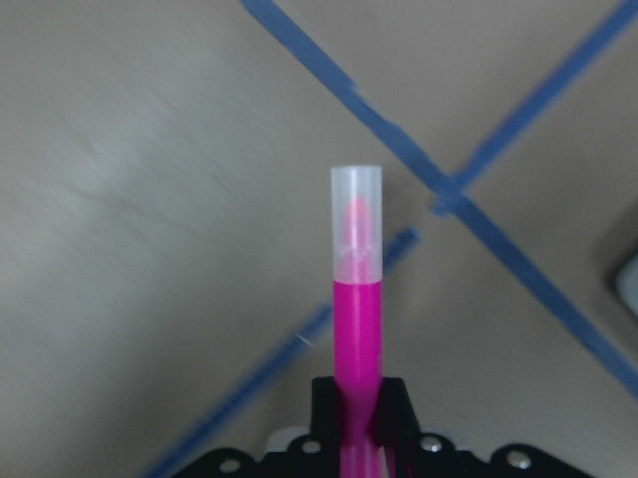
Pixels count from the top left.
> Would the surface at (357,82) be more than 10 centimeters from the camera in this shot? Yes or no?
Yes.
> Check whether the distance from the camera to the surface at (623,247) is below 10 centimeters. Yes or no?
No.
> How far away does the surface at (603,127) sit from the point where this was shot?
20.0 centimeters.
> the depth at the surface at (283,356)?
20.9 centimeters.
